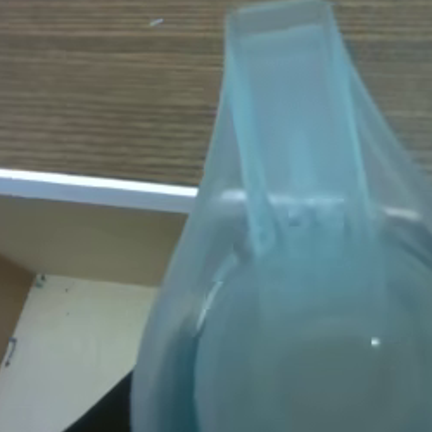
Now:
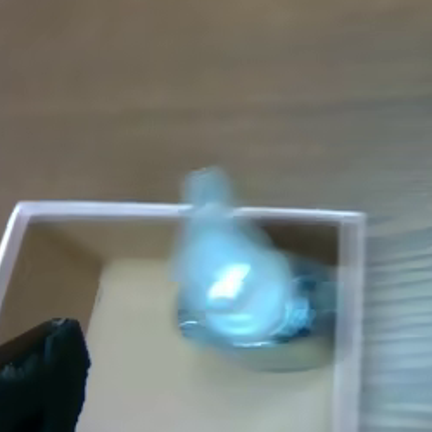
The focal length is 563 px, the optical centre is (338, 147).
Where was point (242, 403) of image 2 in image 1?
out of view
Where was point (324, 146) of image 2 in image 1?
[416, 112]
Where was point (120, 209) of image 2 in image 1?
[28, 183]
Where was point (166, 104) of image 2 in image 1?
[165, 34]
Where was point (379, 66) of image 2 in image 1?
out of view
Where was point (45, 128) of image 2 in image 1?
out of view
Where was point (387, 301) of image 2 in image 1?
out of view
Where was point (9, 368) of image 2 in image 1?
on the gripper
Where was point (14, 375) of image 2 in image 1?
on the gripper
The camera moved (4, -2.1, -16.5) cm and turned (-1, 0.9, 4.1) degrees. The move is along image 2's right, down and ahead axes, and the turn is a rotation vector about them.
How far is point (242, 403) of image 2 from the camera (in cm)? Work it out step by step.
In image 1: out of view, so can't triangulate
Depth by eye ≈ 34.2 cm
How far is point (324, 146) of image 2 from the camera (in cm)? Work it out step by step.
In image 1: (416, 112)
Lens distortion: small
Corrected for the turn = (416, 112) rotated by (1, -0.9, -4.1) degrees = (404, 97)
Disparity in x = 404 − 324 = 80 px
Pixels from centre = 404 − 338 = 66 px
Depth = (focal length × move right − pixels from centre × move ahead) / disparity = (563 × 4 − 66 × (-16.5)) / 80 = (2252 − (-1089)) / 80 = 3341 / 80 = 41.8 cm
